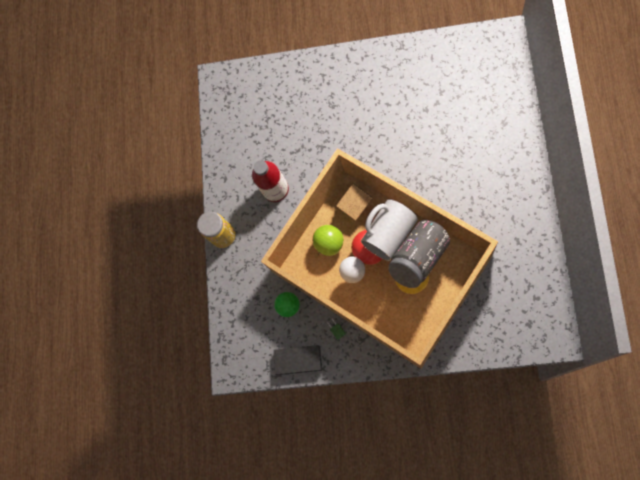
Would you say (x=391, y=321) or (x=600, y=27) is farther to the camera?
(x=600, y=27)

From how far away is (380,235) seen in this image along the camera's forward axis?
1483 millimetres

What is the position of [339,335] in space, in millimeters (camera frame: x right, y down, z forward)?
(43, 210, 1576)

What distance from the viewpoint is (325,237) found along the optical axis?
5.185ft

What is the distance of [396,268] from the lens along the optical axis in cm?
147.0

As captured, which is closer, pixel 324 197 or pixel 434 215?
pixel 434 215

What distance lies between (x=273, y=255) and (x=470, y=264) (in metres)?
0.436

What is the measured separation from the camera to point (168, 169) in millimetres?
2487

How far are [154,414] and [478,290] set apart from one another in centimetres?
121.3

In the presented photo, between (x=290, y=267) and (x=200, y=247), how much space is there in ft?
2.692

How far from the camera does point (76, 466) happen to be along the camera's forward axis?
2.285m

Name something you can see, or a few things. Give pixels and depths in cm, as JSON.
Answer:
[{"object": "box", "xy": [354, 201], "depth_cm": 160.6}, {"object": "mug", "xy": [388, 229], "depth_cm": 148.5}]

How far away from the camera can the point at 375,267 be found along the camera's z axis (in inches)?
63.79

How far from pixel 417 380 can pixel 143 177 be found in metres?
1.157

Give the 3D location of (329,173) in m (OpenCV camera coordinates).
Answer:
(0.021, -0.147, 1.591)

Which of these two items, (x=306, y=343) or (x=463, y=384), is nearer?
(x=306, y=343)

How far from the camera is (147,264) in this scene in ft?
7.919

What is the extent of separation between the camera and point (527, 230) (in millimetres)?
1591
